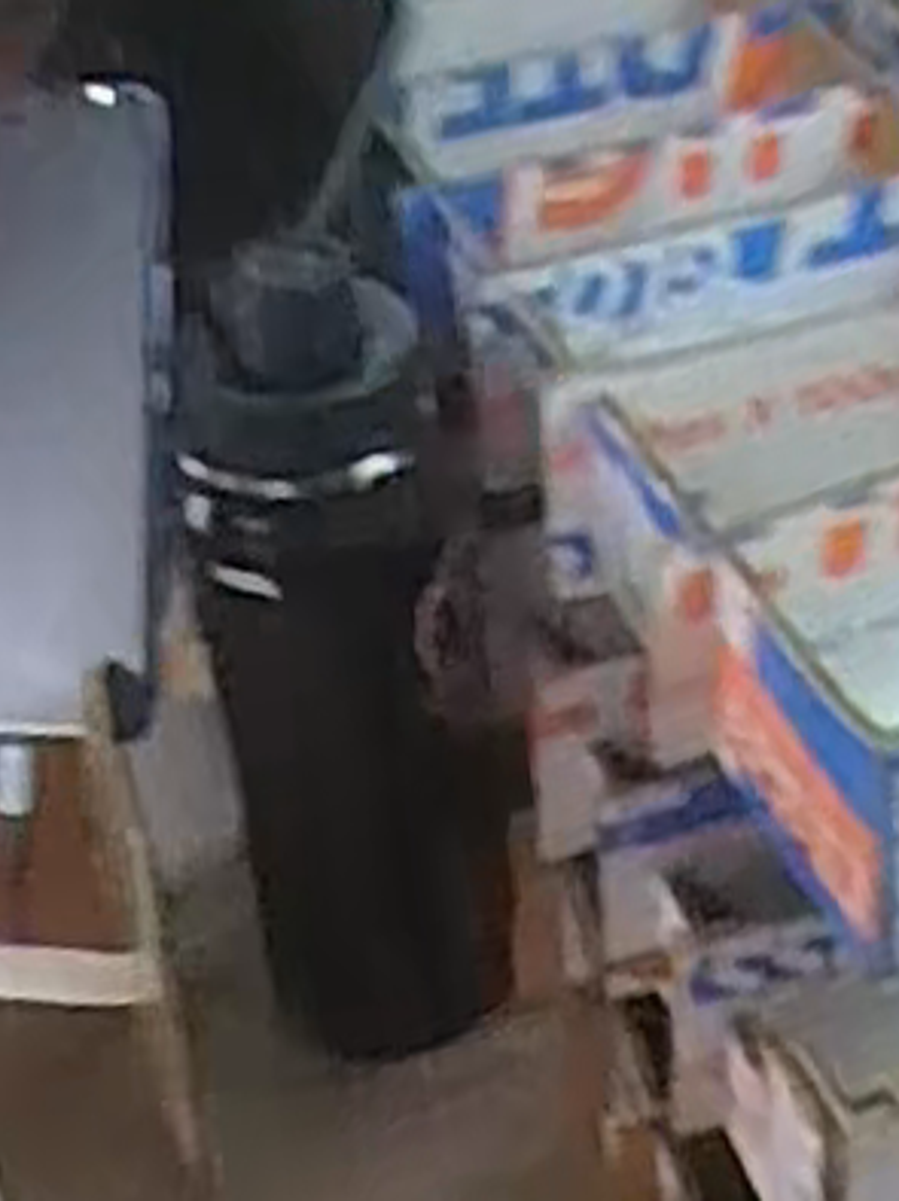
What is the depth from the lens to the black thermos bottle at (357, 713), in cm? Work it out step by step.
Edges: (280, 317), (413, 1055)
True span parallel to the image plane ≈ 22.2 cm
Span in the image = sqrt((413 - 280)^2 + (1055 - 317)^2) = 750 px
Focal length ≈ 2220 px
Distance = focal length * true span / span in the image = 2220 * 22.2 / 750 = 65.7 cm
